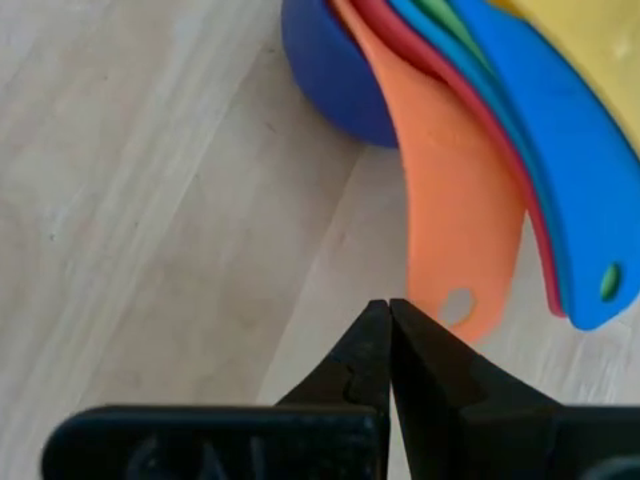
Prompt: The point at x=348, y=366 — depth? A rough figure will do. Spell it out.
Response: sixty-nine millimetres

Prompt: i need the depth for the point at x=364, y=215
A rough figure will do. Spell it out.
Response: one hundred fifty-four millimetres

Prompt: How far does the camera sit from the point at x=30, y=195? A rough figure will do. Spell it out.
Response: one hundred thirty millimetres

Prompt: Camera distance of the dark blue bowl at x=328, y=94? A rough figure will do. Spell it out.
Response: one hundred thirty-six millimetres

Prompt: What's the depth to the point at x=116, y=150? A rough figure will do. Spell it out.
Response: one hundred thirty-seven millimetres

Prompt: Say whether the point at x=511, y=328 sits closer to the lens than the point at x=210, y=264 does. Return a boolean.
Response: false

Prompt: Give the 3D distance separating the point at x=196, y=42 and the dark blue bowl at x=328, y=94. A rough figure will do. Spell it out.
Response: forty-nine millimetres

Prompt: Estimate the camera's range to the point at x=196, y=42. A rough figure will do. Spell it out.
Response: one hundred forty-six millimetres

